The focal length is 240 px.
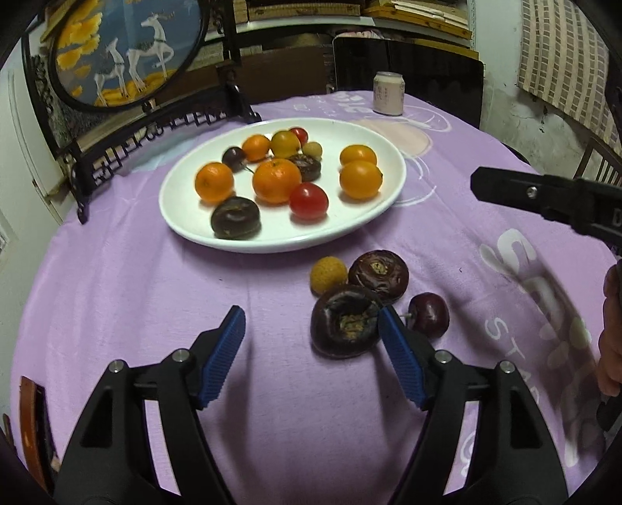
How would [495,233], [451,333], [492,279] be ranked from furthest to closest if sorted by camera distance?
1. [495,233]
2. [492,279]
3. [451,333]

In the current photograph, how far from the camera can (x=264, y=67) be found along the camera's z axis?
33.28 inches

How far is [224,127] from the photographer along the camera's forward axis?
0.43 m

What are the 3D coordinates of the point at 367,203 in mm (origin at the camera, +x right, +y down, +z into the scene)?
(50, -38, 207)

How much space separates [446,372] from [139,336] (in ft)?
0.63

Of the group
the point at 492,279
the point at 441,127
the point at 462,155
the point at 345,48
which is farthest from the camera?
the point at 345,48

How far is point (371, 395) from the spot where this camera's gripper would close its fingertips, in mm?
63

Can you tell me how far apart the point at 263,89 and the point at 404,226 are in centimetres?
104.8

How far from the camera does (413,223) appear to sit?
0.20 meters

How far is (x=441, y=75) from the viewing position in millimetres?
1184

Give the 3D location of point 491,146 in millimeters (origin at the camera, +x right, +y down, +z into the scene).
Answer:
(319, -176, 306)

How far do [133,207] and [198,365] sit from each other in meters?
0.29

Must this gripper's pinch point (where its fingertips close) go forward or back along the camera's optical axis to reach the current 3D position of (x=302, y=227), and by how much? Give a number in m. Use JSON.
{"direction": "forward", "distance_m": 0.064}

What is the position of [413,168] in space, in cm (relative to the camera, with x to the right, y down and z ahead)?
(12.7, -9.7, 26.6)

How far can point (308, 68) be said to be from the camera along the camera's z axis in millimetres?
887

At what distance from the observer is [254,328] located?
14.6 centimetres

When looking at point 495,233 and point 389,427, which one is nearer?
point 389,427

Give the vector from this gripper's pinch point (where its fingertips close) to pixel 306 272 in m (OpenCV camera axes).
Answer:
(-0.003, -0.016, 0.044)

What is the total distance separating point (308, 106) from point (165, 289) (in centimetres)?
47.7

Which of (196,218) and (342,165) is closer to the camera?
(196,218)

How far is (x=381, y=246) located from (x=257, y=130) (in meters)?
0.25

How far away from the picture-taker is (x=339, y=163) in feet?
0.88

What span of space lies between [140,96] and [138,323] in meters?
0.39

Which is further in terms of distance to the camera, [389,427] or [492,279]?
[492,279]

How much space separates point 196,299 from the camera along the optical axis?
0.16 m

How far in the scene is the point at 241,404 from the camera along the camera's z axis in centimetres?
11.2

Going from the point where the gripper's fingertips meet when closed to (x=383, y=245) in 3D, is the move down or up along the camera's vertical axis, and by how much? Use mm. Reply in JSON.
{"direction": "up", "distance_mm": 35}
